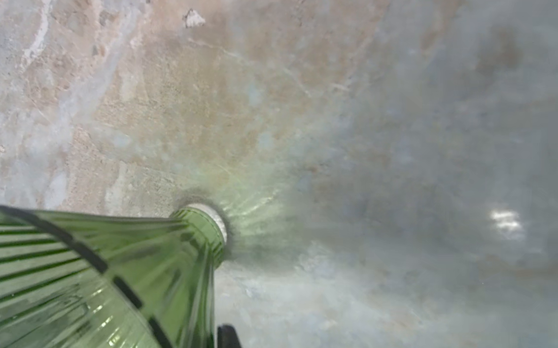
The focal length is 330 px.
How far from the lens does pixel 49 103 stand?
15.7 cm

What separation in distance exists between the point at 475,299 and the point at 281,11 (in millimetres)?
113

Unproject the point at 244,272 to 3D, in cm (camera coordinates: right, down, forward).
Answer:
(-1.7, 4.1, 15.0)

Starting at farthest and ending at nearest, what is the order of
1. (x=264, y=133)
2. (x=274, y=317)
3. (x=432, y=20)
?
(x=274, y=317), (x=264, y=133), (x=432, y=20)

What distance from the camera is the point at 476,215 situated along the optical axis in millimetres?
121

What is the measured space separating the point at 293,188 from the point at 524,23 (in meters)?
0.081

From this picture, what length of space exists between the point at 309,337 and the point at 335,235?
0.153 feet

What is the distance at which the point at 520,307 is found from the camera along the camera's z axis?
12.6 cm

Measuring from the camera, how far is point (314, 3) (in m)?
0.115

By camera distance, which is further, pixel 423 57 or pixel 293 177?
pixel 293 177

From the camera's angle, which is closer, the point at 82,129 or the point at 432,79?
the point at 432,79

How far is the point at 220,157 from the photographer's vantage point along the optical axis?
0.456 feet

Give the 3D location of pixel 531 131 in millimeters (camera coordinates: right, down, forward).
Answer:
(70, -12, 112)

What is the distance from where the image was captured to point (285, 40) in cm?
12.1

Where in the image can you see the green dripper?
[66,319]

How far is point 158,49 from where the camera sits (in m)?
0.133

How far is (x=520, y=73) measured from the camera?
0.109 m
